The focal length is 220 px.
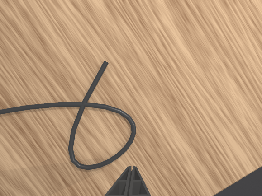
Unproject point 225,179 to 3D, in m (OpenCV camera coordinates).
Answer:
(0.089, 0.076, 0.199)

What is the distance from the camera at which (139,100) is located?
0.652 feet

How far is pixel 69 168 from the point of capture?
0.21 metres

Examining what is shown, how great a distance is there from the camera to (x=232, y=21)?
0.604 ft

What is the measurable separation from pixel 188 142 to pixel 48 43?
154 mm

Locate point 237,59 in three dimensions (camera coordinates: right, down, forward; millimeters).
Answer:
(93, -34, 187)

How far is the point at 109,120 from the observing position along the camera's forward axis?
0.667 feet

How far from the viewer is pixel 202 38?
7.40 inches

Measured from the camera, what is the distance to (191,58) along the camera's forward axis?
7.51 inches

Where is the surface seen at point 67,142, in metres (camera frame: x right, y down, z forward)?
(-0.058, 0.041, 0.209)

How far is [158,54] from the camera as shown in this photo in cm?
19.3

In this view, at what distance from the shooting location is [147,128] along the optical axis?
0.659ft

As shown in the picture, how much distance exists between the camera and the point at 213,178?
0.656 feet
